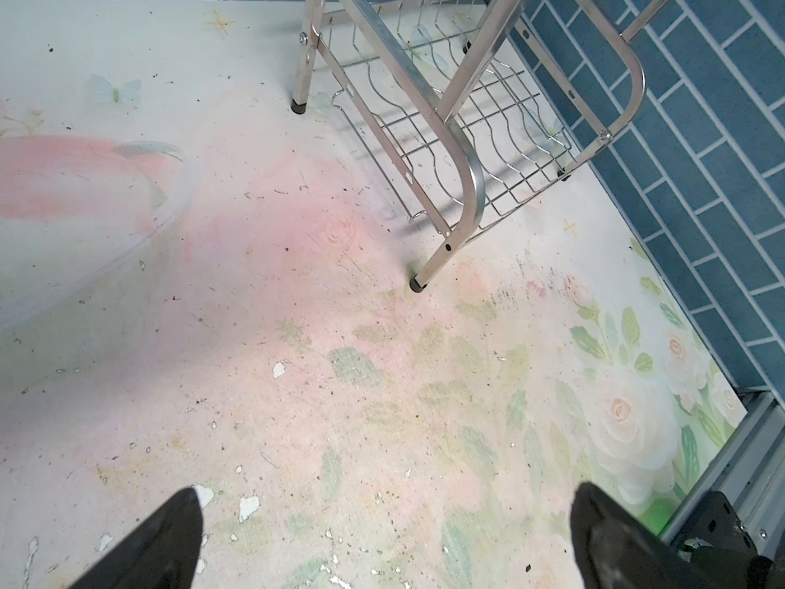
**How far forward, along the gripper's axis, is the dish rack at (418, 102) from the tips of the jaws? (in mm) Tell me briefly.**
Roughly 232 millimeters ahead of the tips.

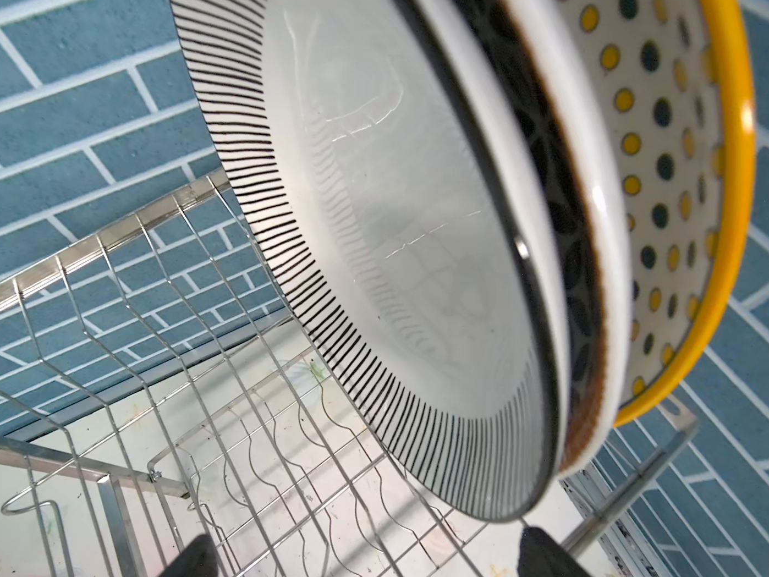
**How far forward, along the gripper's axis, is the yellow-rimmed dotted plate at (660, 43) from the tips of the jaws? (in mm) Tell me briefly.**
Roughly 23 millimeters ahead of the tips.

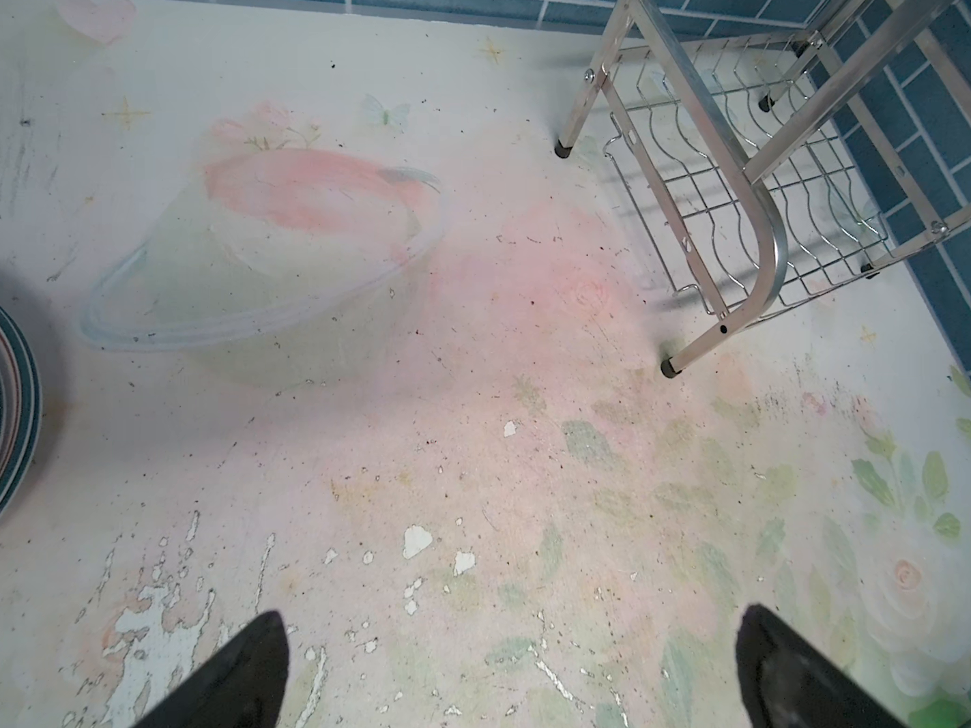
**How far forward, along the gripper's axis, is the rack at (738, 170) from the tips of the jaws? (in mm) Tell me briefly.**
Roughly 236 millimeters ahead of the tips.

